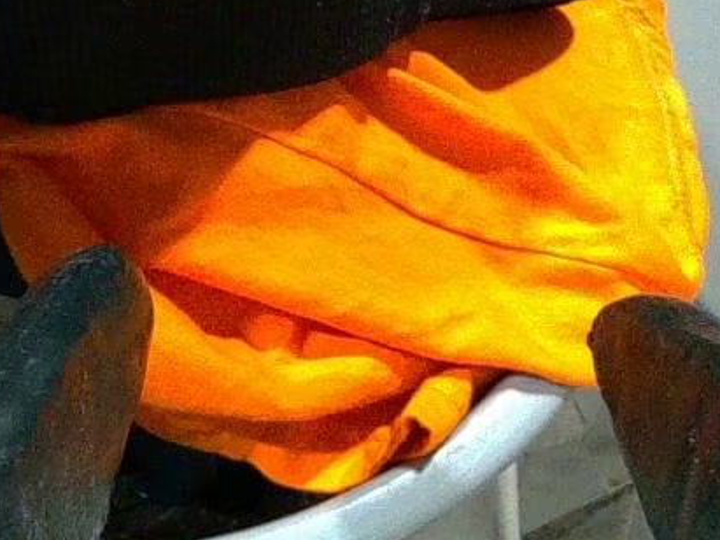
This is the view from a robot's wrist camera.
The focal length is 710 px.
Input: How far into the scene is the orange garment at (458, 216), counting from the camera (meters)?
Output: 0.180
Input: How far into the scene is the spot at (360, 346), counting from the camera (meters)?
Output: 0.162
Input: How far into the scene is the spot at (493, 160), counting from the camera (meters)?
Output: 0.187
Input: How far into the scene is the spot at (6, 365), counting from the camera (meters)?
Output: 0.067
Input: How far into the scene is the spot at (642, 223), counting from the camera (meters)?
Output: 0.189
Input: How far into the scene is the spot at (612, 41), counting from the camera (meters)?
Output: 0.227
